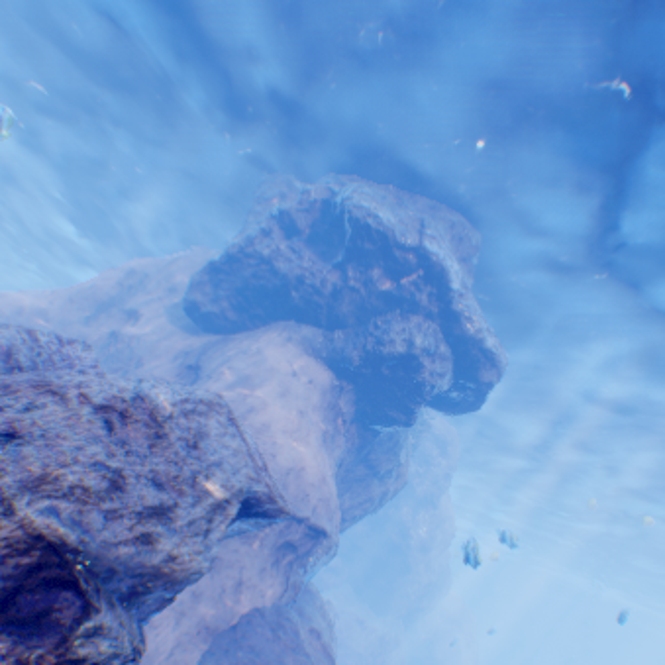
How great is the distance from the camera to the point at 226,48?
1351 cm

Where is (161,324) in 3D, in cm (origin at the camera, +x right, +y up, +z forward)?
(-386, 7, 1492)

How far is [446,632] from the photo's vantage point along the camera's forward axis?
115 ft

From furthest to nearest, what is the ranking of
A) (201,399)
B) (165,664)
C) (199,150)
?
(199,150) > (165,664) > (201,399)

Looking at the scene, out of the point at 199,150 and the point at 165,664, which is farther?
the point at 199,150

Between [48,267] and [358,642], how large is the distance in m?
24.1

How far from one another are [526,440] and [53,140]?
2045 cm

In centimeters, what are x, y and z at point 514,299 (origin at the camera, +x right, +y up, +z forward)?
(493, 81, 1679)

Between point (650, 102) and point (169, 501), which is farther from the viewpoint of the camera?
point (650, 102)

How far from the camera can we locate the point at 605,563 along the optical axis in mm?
42847

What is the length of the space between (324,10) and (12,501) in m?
10.3

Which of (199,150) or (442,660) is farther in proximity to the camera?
(442,660)

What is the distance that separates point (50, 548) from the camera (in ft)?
11.6

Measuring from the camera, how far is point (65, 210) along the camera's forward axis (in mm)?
25492

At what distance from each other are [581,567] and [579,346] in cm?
3861

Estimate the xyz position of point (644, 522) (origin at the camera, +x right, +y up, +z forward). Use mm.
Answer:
(12969, -7905, 24311)

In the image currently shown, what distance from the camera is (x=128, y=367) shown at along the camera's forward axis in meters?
13.8

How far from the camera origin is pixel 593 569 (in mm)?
46811

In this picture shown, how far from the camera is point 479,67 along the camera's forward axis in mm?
11052

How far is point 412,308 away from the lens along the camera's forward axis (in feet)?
42.3

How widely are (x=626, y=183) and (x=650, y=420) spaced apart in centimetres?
1085

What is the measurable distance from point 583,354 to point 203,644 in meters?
13.5

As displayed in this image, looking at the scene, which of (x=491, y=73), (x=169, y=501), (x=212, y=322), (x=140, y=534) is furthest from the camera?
(x=212, y=322)
